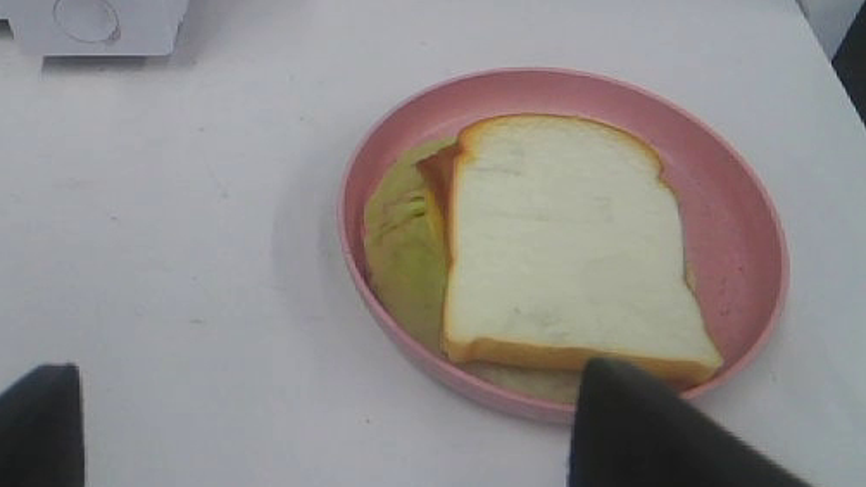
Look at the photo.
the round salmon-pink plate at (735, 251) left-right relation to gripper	Right.
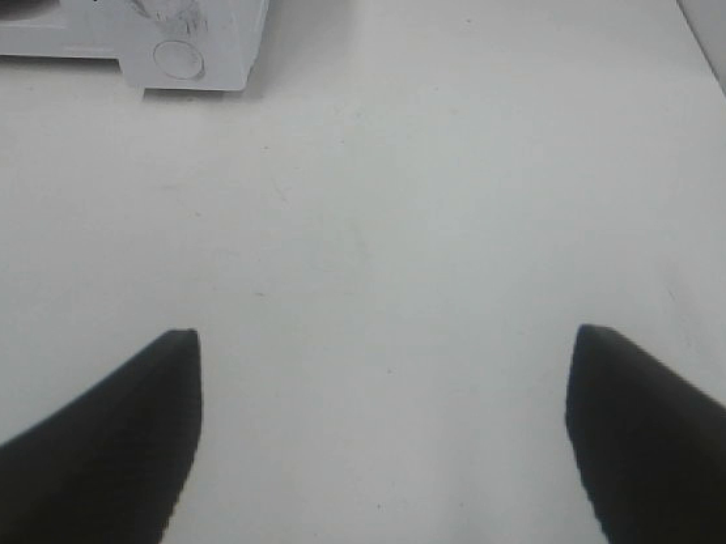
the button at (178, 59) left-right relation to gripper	Left.
